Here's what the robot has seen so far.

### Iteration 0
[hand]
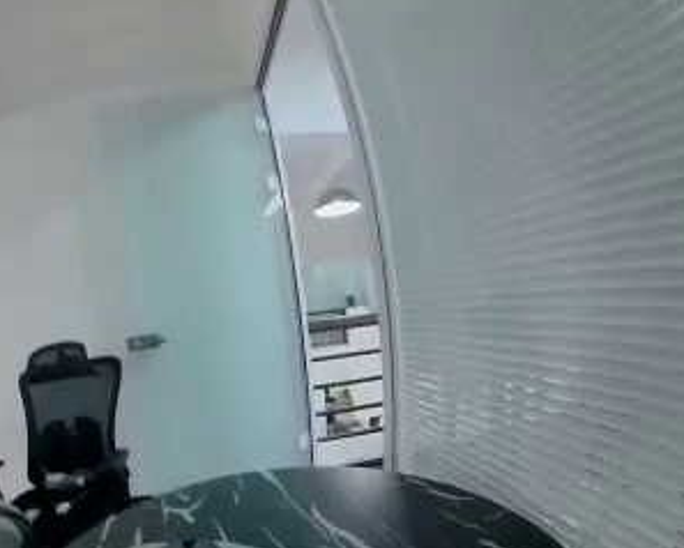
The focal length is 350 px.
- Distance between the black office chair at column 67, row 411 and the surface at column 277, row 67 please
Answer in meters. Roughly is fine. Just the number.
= 2.0
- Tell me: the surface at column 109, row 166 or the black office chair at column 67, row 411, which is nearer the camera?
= black office chair at column 67, row 411

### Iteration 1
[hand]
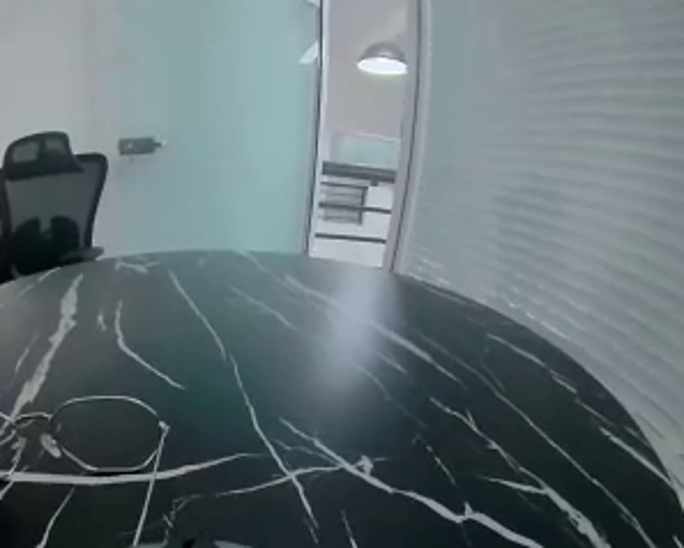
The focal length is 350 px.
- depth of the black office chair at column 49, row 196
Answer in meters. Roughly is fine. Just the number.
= 1.1
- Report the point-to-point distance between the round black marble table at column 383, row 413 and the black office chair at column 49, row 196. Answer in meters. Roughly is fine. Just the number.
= 1.5
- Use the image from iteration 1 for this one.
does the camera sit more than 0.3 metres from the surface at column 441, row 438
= no
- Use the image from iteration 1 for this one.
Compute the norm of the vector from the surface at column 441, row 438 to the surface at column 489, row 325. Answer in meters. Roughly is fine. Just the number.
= 0.3
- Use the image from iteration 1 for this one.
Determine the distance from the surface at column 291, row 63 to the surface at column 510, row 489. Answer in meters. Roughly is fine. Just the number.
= 1.8
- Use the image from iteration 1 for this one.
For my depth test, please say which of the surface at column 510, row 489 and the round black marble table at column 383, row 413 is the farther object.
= round black marble table at column 383, row 413
